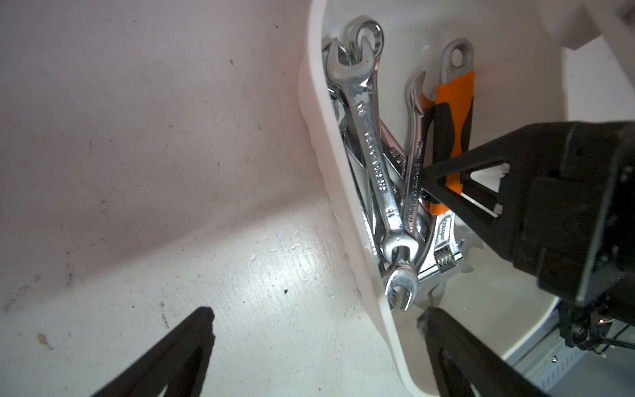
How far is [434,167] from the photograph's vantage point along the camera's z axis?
16.6cm

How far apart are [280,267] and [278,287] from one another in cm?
1.4

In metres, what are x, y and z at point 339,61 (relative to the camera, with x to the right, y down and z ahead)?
(0.014, -0.081, 0.144)

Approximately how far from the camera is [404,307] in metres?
0.187

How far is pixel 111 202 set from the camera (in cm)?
12.2

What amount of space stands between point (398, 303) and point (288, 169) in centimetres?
13.8

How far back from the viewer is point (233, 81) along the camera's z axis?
134 mm

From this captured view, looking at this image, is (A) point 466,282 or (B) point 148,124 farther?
(A) point 466,282

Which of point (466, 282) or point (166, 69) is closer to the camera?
point (166, 69)

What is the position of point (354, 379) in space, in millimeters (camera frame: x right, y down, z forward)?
(33, 153, 197)

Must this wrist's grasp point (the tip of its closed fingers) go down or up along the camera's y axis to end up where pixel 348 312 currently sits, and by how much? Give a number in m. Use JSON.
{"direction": "down", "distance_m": 0.041}

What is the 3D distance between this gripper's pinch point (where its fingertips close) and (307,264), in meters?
0.072

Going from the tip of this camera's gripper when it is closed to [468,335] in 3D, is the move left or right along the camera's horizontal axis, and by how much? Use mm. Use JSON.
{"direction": "right", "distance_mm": 52}

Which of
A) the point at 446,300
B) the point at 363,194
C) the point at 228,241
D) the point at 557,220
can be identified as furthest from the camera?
the point at 446,300

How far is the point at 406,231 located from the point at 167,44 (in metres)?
0.195

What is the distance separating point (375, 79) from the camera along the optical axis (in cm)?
15.2

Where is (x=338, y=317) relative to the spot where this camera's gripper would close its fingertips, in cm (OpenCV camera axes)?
(1.7, 4.4, 8.7)

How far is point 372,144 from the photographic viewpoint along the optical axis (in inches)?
6.19

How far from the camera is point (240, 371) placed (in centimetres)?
16.0

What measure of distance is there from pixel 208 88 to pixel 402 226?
0.534 ft

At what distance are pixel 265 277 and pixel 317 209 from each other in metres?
0.058

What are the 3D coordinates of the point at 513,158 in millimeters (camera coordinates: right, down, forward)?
(106, -19, 120)

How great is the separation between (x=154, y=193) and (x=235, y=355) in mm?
117

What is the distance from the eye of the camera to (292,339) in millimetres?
171

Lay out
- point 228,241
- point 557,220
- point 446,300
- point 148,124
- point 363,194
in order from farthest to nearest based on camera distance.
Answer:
1. point 446,300
2. point 363,194
3. point 228,241
4. point 148,124
5. point 557,220

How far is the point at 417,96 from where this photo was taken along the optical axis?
17.1 cm
